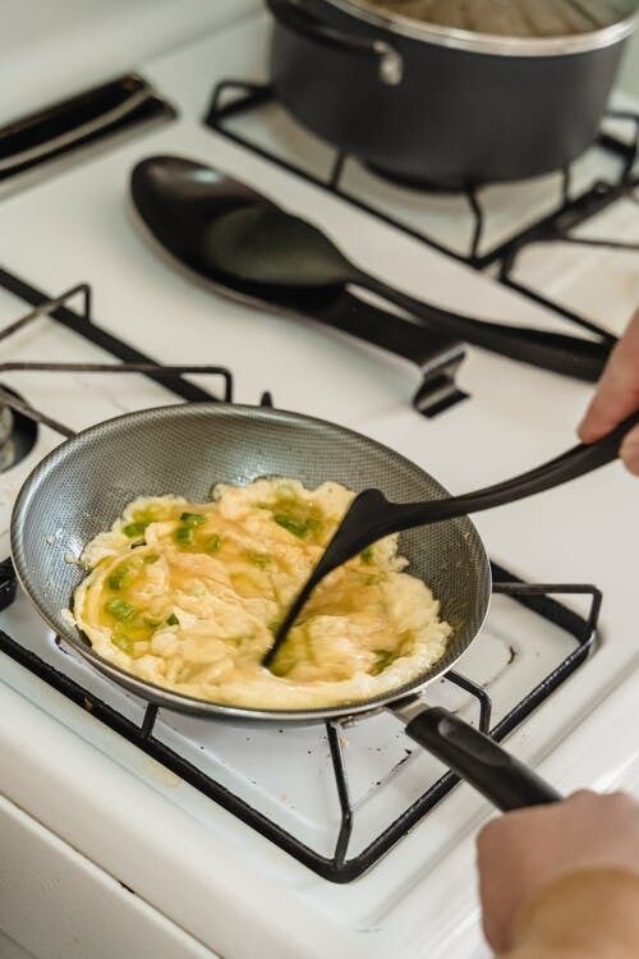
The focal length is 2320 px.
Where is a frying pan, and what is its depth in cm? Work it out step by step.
Position in the image: (238, 460)
Edges: (58, 449), (556, 794)
Span in pixels = sqrt((556 - 58)^2 + (794 - 449)^2) = 606 px
True span ≈ 33.0 cm
Distance = focal length * true span / span in pixels = 2320 * 33.0 / 606 = 126.3 cm
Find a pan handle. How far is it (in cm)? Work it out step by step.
Position in the image: (476, 757)
Edges: (394, 705), (556, 802)
Span in pixels = sqrt((556 - 394)^2 + (802 - 705)^2) = 189 px
True span ≈ 8.9 cm
Distance = focal length * true span / span in pixels = 2320 * 8.9 / 189 = 109.2 cm
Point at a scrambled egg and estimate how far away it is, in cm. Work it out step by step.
Position in the image: (242, 592)
Edges: (91, 574), (449, 631)
Span in pixels = sqrt((449 - 91)^2 + (631 - 574)^2) = 363 px
True span ≈ 19.1 cm
Distance = focal length * true span / span in pixels = 2320 * 19.1 / 363 = 122.1 cm
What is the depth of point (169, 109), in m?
1.632
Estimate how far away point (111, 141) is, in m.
1.590
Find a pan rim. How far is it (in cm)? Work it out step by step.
Position in the image: (179, 697)
Edges: (14, 509), (463, 655)
Span in pixels = sqrt((463 - 14)^2 + (655 - 509)^2) = 472 px
True span ≈ 22.9 cm
Distance = focal length * true span / span in pixels = 2320 * 22.9 / 472 = 112.6 cm
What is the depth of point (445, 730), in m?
1.104
